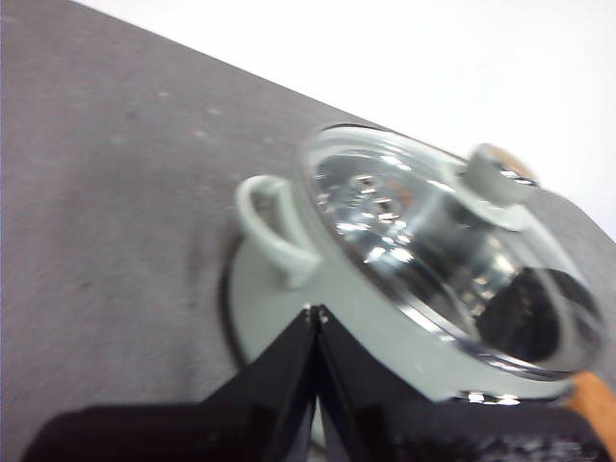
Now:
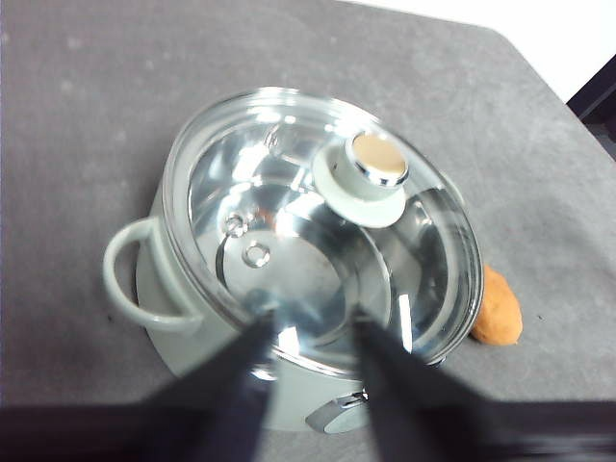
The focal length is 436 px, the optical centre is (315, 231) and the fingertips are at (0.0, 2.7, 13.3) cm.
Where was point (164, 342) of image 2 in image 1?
[250, 311]
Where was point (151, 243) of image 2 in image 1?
[278, 200]
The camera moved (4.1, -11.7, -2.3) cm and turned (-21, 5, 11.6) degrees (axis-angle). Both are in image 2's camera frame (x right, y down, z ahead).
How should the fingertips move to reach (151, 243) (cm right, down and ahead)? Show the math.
Match in image 1: (278, 200)
Lens distortion: small
Without the rotation = (278, 200) rotated by (21, -5, -11.6) degrees = (210, 40)
Parallax in y = 40 - 243 = -203 px
Pixels from centre = 40 - 231 = -191 px
Depth = (focal length * move down - pixels from centre * move ahead) / parallax = (436 * (-11.7) - (-191) * (-2.3)) / (-203) = (-5101.2 - 439.3) / (-203) = -5540.5 / (-203) = 27.3 cm
Right of the camera = (x - centre x) * depth / focal length = (151 - 315) * 27.3 / 436 = -10.3 cm
Down from the camera = (y - centre y) * depth / focal length = (243 - 231) * 27.3 / 436 = 0.8 cm
Offset = (right, down, depth) - fingertips = (-10.3, 0.8, 27.3) - (0.0, 2.7, 13.3) = (-10.3, -1.9, 14.0) cm
Between the fingers? no
